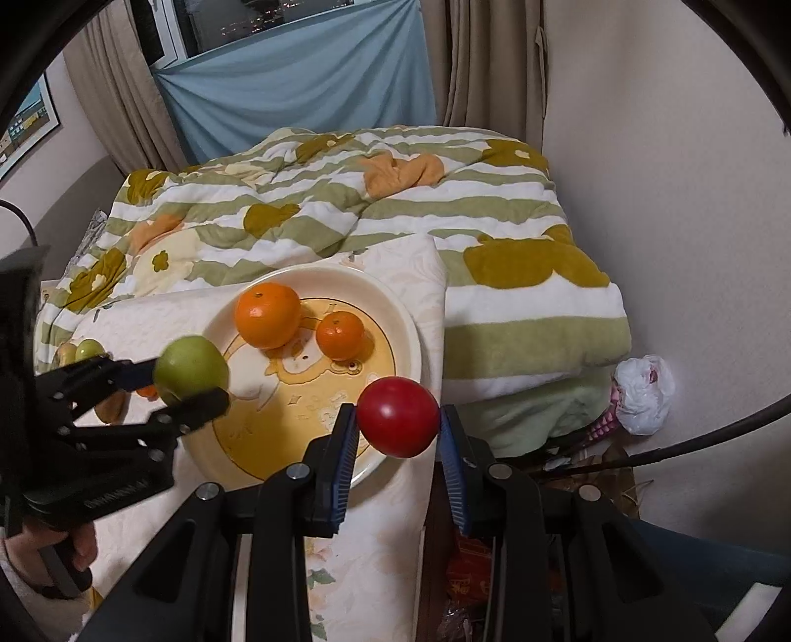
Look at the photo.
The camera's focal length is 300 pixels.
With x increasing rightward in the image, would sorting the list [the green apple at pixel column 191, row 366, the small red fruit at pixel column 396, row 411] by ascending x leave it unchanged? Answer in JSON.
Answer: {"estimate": "yes"}
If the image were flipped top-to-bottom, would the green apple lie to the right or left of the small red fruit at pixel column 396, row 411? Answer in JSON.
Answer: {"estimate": "left"}
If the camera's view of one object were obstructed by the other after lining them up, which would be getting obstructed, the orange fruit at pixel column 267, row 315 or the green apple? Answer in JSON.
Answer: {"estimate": "the orange fruit"}
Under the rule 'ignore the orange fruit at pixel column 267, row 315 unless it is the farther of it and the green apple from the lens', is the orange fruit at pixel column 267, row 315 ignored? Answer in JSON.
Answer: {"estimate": "no"}
